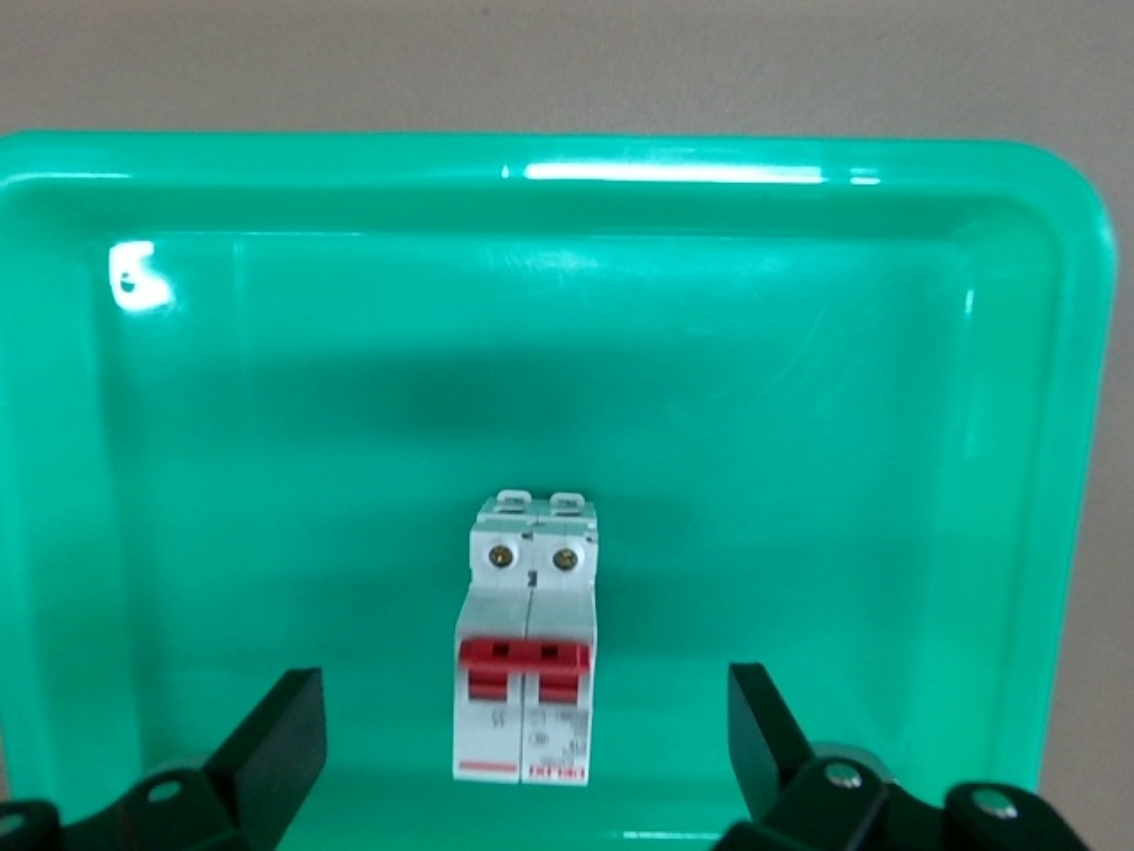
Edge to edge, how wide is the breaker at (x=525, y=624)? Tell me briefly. Around 35 mm, I'd say.
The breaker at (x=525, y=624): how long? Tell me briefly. Somewhere around 81 mm.
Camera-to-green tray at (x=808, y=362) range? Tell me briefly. Depth: 219 mm.
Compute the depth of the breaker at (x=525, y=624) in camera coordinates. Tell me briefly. Roughly 173 mm from the viewpoint.
